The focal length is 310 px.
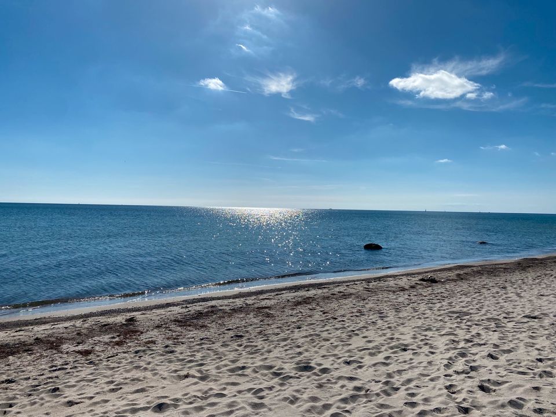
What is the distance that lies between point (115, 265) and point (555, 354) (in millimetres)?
27801

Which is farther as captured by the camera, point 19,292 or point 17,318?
point 19,292

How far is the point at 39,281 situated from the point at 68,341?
14.0 m

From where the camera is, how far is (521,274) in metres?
20.2

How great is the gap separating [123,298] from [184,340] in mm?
9916

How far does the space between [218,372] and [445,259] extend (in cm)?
3248

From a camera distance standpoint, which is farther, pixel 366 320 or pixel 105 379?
pixel 366 320

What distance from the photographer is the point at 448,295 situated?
14867mm

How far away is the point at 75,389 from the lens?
6.86m

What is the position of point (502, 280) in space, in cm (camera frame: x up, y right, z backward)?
(-425, 1335, -1853)

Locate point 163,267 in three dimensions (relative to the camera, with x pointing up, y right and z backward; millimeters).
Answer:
(-4909, -9507, -25766)

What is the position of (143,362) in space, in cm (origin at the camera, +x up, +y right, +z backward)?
(-404, -354, -820)

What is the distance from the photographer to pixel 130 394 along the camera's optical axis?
651 cm

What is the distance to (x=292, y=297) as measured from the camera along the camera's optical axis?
51.6 feet

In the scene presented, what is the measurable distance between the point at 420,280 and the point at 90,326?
57.2 ft

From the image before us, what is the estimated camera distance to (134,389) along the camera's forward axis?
673cm

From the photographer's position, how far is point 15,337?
1045cm

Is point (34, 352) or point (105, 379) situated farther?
point (34, 352)

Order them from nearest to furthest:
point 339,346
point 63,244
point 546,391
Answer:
point 546,391
point 339,346
point 63,244

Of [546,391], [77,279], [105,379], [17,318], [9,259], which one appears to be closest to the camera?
[546,391]

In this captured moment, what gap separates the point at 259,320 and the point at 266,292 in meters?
6.29

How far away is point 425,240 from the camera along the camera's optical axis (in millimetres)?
51875

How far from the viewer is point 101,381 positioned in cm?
716
